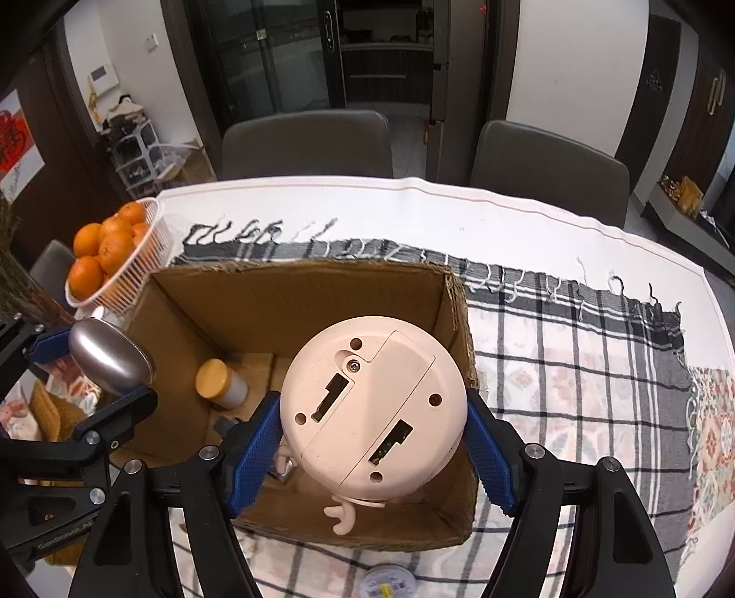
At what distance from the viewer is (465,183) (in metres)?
1.533

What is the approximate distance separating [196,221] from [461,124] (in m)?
1.337

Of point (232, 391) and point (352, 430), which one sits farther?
point (232, 391)

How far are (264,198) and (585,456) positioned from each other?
61.2 cm

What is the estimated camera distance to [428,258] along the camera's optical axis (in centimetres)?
36.5

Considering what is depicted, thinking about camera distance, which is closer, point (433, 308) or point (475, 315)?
point (433, 308)

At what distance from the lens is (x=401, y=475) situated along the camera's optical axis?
0.271 feet

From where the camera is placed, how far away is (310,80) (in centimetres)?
108.0

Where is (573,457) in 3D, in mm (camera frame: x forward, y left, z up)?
(208, -216, -161)

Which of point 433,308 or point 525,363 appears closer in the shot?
point 433,308

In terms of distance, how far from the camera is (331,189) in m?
0.477

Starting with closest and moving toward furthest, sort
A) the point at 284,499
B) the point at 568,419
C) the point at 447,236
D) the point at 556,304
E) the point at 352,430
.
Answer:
the point at 352,430 < the point at 284,499 < the point at 568,419 < the point at 556,304 < the point at 447,236

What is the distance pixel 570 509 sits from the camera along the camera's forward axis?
6.94 inches

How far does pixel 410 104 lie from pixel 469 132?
1843 mm

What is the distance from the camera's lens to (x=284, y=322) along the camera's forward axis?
0.229 m

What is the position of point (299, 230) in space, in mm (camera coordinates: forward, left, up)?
(419, 102, 104)

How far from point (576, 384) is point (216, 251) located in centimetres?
52.9

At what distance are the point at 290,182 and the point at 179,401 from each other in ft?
1.417

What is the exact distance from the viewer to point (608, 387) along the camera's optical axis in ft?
0.802

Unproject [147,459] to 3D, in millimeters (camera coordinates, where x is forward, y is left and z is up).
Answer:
(149, 174, -121)

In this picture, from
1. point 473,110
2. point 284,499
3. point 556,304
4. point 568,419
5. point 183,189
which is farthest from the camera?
point 473,110

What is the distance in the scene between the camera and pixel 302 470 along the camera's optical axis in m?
0.225

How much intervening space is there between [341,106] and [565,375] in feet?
4.600
